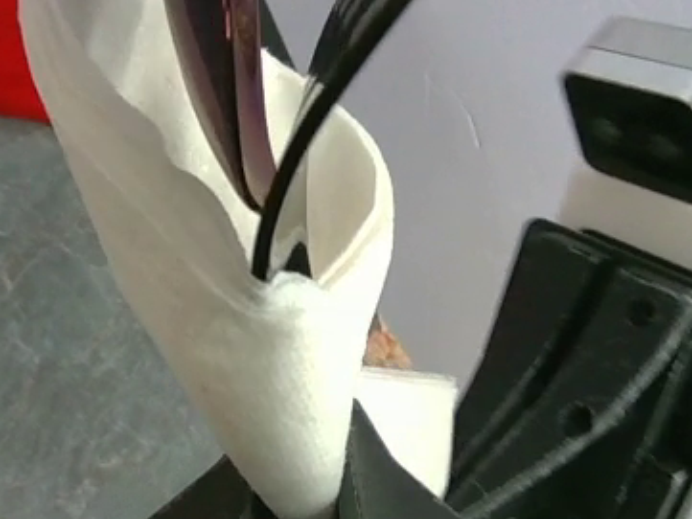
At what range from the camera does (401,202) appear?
33.67 inches

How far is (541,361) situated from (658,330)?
0.102ft

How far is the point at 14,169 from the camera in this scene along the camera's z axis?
17.48 inches

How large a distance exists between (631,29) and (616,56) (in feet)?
0.036

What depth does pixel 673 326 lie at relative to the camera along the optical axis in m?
0.195

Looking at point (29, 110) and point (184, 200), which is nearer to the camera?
point (184, 200)

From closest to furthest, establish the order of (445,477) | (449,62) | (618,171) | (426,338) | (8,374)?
1. (445,477)
2. (618,171)
3. (8,374)
4. (449,62)
5. (426,338)

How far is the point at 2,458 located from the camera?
372mm

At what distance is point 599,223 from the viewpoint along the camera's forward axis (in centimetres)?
22.9

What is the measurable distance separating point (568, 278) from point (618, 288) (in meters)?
0.014

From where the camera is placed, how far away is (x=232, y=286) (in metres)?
0.085

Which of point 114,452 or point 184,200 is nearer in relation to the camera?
point 184,200

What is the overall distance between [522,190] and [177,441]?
0.476m

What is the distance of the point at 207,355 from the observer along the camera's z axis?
85mm

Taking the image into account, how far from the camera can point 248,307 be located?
0.085 m

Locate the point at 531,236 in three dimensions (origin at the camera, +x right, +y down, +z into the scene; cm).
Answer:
(5.4, -0.6, 22.4)

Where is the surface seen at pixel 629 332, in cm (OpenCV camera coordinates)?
(7.5, 1.9, 19.9)

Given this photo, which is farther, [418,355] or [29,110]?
[418,355]

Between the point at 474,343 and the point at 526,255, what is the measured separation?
0.665 metres

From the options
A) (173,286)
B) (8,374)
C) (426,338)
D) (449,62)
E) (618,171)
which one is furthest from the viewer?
(426,338)

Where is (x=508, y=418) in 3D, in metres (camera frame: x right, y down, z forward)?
(0.045, 0.044, 0.205)

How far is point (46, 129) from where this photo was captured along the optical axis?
0.479 metres
